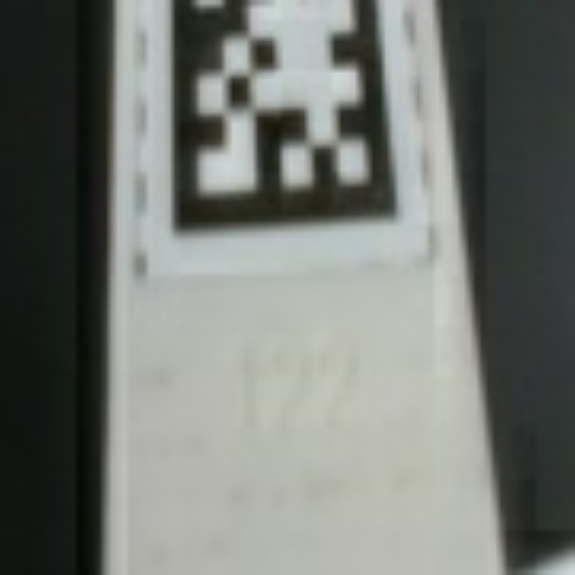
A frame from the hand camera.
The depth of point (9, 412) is 20.2 centimetres.
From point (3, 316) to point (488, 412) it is 10.1 centimetres.
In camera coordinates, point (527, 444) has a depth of 20.8 centimetres.
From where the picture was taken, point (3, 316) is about 20.7 centimetres away.
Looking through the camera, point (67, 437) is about 20.1 centimetres away.
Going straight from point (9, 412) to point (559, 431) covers 11.2 centimetres.
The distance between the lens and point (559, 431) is 21.0 centimetres.
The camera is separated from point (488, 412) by 21.0 centimetres.
